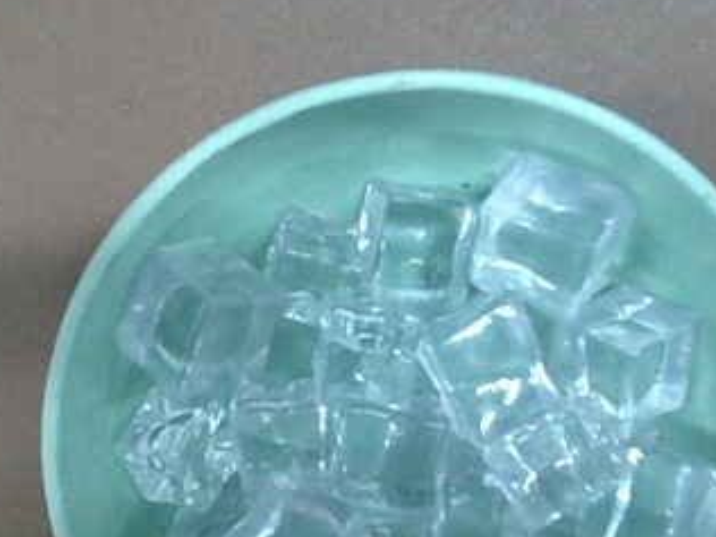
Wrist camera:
> The spot at pixel (381, 60) — depth in centimetres? Round it. Reply in plain English.
In camera coordinates, the spot at pixel (381, 60) has a depth of 20cm.
> The spot at pixel (454, 313) — depth in centimetres? Round it. Reply in plain English.
In camera coordinates, the spot at pixel (454, 313) has a depth of 16cm.
> The spot at pixel (563, 456) — depth in centimetres? Round it. Reply in plain English.
In camera coordinates, the spot at pixel (563, 456) has a depth of 17cm.
> The spot at pixel (171, 150) — depth in centimetres? Round it. Reply in plain English.
In camera coordinates, the spot at pixel (171, 150) has a depth of 20cm.
> The spot at pixel (75, 14) — depth in centimetres? Round it. Reply in plain English.
In camera coordinates, the spot at pixel (75, 14) has a depth of 20cm.
> The spot at pixel (37, 381) — depth in centimetres? Round it. Reply in plain English.
In camera coordinates, the spot at pixel (37, 381) has a depth of 21cm.
